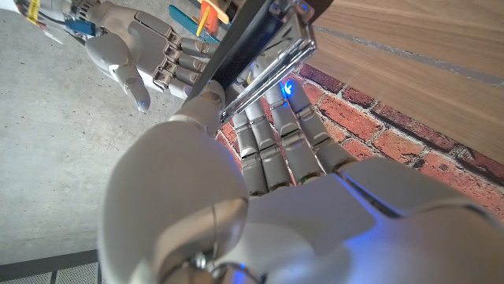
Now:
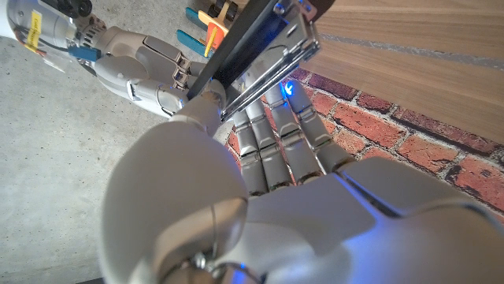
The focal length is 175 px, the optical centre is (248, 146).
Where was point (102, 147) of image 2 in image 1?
[88, 122]
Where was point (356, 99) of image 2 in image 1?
[342, 92]
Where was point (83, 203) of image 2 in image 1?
[68, 177]
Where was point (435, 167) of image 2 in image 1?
[403, 160]
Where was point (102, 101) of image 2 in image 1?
[88, 73]
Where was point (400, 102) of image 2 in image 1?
[380, 98]
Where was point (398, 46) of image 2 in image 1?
[376, 43]
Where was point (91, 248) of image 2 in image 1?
[76, 222]
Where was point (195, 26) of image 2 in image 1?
[189, 2]
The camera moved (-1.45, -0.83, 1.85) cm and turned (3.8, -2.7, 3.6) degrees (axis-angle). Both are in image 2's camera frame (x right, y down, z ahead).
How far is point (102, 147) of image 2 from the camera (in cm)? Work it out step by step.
In image 1: (88, 122)
Lens distortion: small
With the camera's turn undone = (88, 122) rotated by (-3.8, 2.7, -3.6) degrees = (102, 144)
Shift in y = 144 - 147 = -3 px, too small to triangulate
Depth by eye ≈ 75.2 cm
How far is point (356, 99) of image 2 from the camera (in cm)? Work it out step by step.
In image 1: (342, 92)
Lens distortion: small
With the camera's turn undone = (342, 92) rotated by (-3.8, 2.7, -3.6) degrees = (348, 97)
Shift in x = 348 - 356 = -8 px, too small to triangulate
Depth by eye ≈ 53.6 cm
